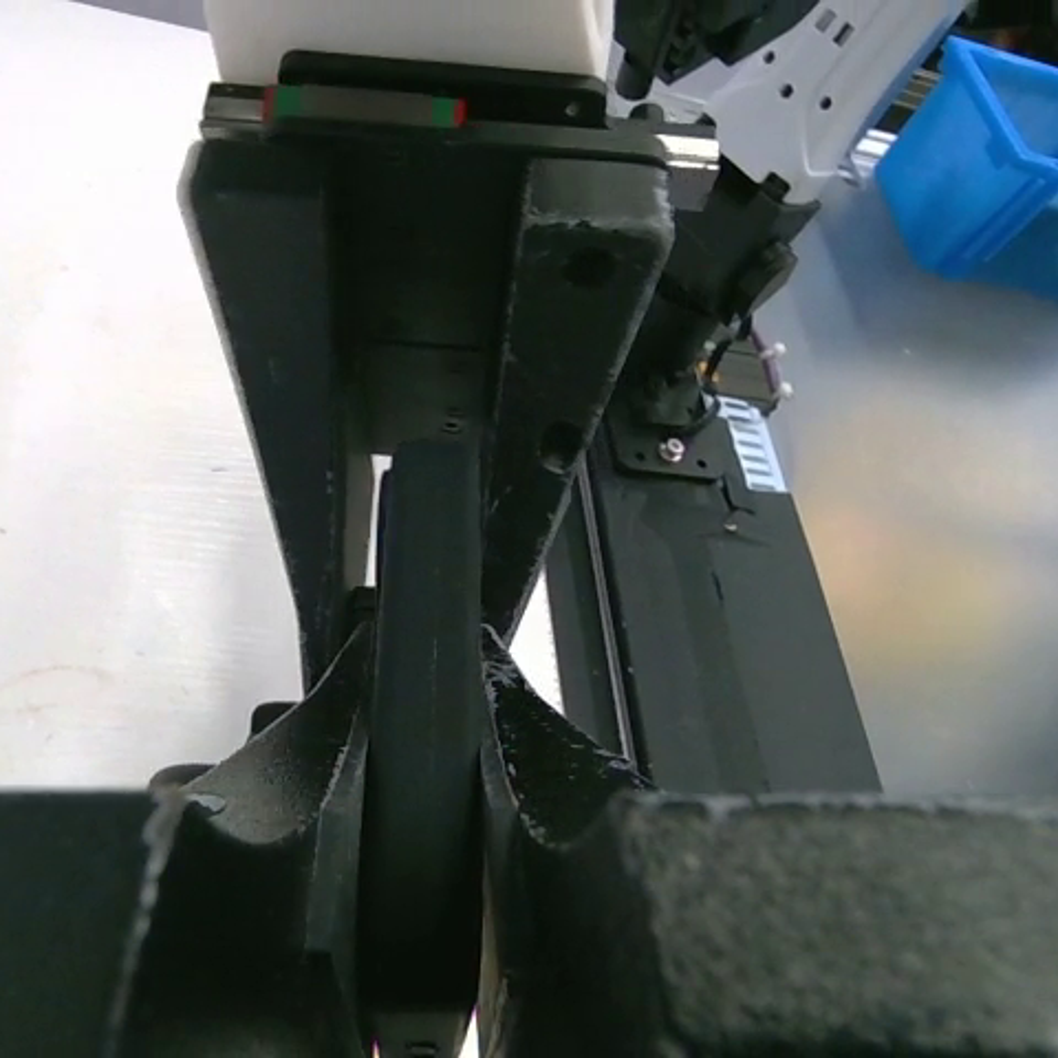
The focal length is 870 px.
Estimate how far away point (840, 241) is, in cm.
69.9
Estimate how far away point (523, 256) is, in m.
0.125
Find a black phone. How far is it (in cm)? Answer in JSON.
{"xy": [428, 664], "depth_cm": 10.2}
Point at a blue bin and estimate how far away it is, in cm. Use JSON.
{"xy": [1028, 155], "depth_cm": 61.5}
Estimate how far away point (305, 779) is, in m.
0.083
